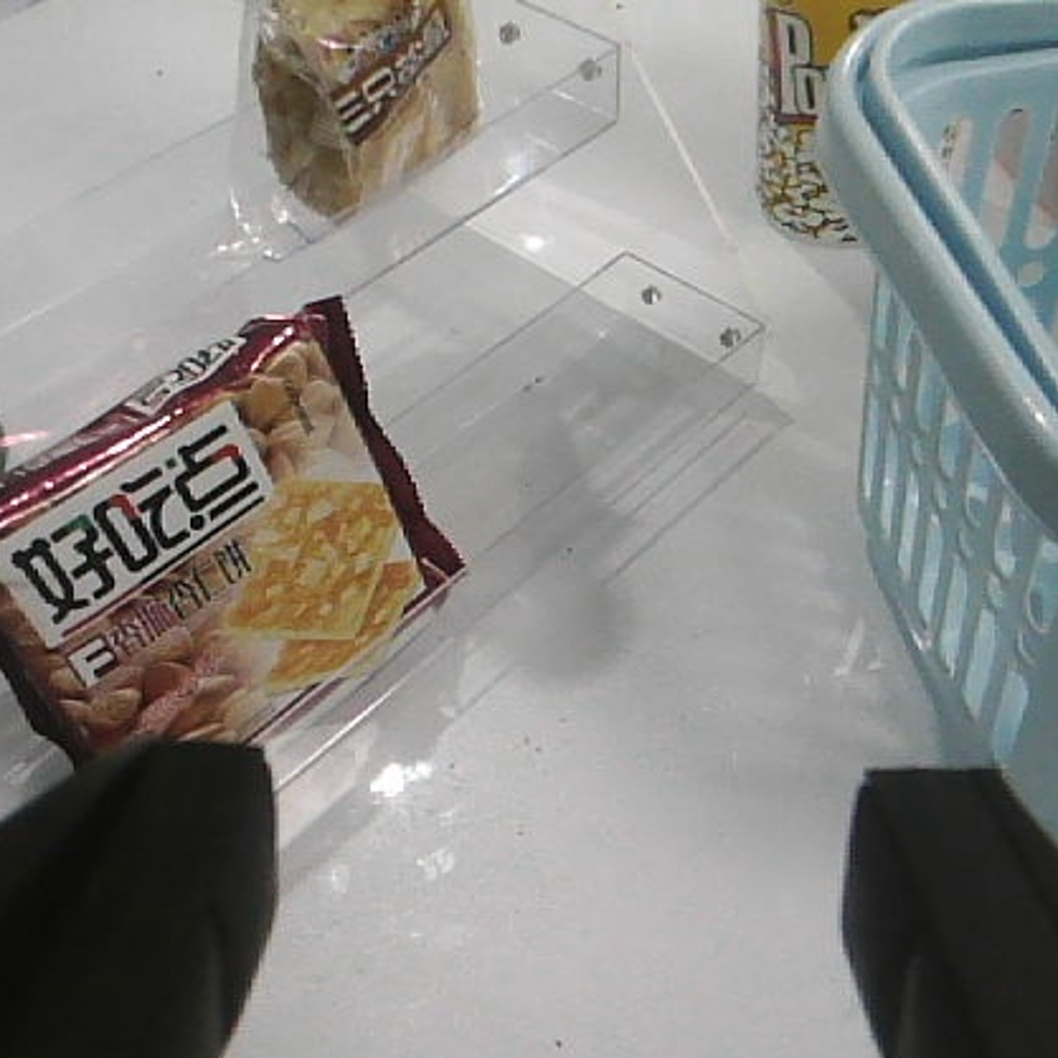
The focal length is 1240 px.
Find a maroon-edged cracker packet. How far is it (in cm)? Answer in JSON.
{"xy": [224, 546], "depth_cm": 37.6}
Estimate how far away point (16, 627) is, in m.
0.342
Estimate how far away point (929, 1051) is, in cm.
8.7
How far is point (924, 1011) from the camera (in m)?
0.089
